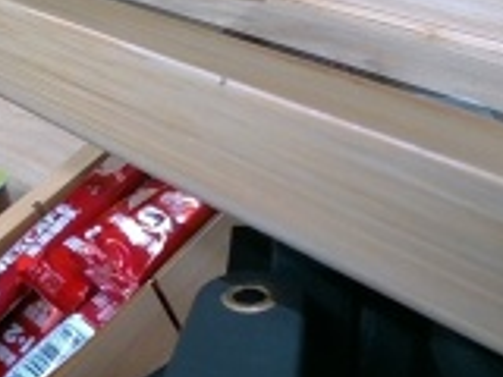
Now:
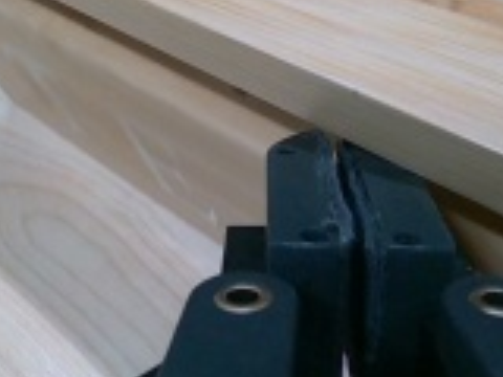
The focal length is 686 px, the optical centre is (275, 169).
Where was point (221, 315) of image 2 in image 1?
on the gripper
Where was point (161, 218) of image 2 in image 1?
out of view
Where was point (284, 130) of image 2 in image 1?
out of view
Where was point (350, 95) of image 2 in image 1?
out of view
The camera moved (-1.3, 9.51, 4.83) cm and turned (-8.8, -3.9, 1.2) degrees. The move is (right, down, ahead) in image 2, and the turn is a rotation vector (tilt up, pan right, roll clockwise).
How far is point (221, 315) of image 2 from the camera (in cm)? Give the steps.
Match in image 1: it moves with the camera, so can't triangulate
Estimated depth ≈ 6.9 cm
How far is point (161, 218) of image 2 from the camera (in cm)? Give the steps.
Match in image 1: out of view, so can't triangulate
Estimated depth ≈ 21.1 cm
